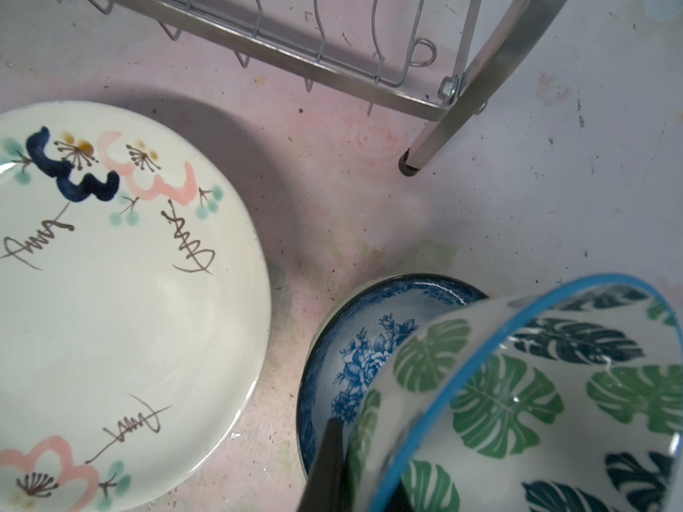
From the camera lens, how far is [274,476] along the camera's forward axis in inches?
7.82

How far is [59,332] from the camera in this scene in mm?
165

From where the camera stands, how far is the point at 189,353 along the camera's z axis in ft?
0.55

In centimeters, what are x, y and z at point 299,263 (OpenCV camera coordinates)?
(-2.9, 0.5, 20.5)

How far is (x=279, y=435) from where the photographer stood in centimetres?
20.0

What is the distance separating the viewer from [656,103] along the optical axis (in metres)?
0.24

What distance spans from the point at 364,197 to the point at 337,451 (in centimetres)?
16.4

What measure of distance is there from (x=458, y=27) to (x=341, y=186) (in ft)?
0.48

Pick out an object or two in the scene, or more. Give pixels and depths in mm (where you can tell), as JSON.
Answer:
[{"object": "tabletop", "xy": [554, 177], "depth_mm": 231}, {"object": "green-leaf bowl", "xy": [531, 399]}, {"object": "cream floral plate", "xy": [87, 288], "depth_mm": 168}, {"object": "blue-patterned bowl", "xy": [358, 354]}]

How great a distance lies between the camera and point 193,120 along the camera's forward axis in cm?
20.1

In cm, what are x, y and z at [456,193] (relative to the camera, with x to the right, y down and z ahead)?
(8.9, -4.4, 22.1)

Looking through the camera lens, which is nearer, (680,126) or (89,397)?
(89,397)

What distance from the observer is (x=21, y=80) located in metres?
0.19

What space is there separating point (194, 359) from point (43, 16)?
22.3 cm

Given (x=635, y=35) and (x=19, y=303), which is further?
(x=635, y=35)

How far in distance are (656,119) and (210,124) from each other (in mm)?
362

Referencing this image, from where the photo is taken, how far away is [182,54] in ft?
0.66

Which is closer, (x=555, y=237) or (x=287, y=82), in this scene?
(x=287, y=82)
